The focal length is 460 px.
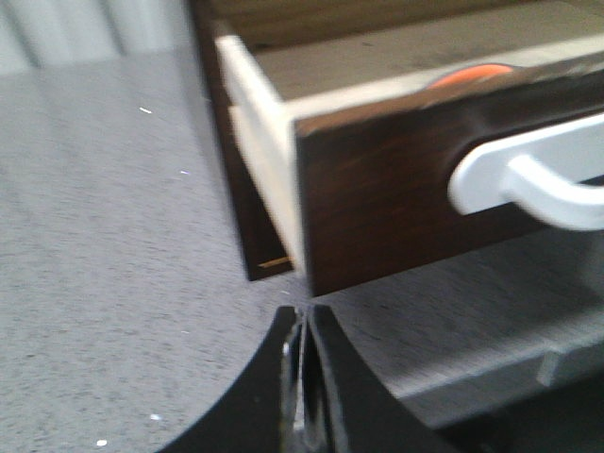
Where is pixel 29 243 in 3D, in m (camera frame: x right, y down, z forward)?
(-0.227, 0.030, 0.392)

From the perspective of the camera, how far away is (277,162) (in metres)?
0.176

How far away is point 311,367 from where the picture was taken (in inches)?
3.70

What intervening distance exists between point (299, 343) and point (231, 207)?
0.691 ft

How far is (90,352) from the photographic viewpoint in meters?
0.305

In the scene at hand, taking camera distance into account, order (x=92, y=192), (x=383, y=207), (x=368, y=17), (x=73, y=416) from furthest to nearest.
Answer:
(x=92, y=192) → (x=368, y=17) → (x=73, y=416) → (x=383, y=207)

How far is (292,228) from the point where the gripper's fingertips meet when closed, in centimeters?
7.1

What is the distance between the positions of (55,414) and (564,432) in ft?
0.987

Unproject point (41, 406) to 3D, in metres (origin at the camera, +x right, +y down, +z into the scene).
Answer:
(-0.154, 0.117, 0.278)

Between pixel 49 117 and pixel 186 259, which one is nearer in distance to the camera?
pixel 186 259

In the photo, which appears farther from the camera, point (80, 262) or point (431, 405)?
point (80, 262)

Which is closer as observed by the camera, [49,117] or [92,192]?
[92,192]

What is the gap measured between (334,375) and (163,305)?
0.275 metres

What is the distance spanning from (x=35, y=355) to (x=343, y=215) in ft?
0.841

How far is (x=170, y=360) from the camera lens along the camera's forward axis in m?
0.297

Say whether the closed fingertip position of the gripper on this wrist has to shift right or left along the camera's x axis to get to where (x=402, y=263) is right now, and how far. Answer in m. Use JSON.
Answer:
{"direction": "right", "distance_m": 0.040}

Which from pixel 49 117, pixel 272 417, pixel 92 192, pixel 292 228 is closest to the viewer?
pixel 272 417

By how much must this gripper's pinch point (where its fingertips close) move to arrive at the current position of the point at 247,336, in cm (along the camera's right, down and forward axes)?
(-3.6, 5.2, 19.2)

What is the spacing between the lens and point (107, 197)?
0.436 metres

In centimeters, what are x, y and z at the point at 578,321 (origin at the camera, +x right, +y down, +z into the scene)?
(17.7, 7.3, 30.2)

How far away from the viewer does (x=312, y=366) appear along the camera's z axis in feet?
0.304

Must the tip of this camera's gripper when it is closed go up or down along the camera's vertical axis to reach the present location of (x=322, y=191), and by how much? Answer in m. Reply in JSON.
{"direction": "up", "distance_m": 0.038}

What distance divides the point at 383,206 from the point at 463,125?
3.7cm

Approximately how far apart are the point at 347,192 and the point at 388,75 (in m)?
0.187

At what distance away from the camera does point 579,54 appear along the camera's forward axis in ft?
1.070

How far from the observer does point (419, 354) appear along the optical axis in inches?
11.44

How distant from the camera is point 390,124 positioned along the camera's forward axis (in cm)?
14.1
